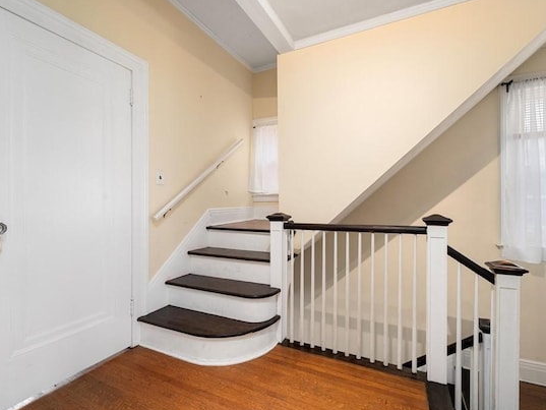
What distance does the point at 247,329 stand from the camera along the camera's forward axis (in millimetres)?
1839

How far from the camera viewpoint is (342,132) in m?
2.17

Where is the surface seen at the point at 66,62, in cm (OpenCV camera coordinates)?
(-125, -87, 166)

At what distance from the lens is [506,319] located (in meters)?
1.33

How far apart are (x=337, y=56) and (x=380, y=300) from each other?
2.46 meters

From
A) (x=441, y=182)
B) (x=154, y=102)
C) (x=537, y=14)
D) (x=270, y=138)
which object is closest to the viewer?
(x=537, y=14)

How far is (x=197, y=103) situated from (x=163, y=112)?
1.61ft

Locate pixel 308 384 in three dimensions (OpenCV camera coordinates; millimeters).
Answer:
(217, 1074, 1560)

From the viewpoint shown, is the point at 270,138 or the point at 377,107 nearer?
the point at 377,107

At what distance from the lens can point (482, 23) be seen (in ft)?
5.55

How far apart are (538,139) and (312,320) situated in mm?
2561

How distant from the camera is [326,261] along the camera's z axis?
10.5 feet

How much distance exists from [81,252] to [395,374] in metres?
2.15

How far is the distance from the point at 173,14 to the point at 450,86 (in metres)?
2.37

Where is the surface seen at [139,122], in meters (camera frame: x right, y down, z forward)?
(-1.02, -0.63, 2.08)

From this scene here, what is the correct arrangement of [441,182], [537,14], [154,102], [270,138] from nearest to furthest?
1. [537,14]
2. [154,102]
3. [441,182]
4. [270,138]

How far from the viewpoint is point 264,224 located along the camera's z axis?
300cm

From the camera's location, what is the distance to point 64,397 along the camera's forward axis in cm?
151

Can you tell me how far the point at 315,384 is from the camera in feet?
5.12

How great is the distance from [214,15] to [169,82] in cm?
85

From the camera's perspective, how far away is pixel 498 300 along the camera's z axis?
4.45ft

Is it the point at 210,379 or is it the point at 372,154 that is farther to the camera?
the point at 372,154

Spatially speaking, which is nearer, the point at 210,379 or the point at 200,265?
the point at 210,379
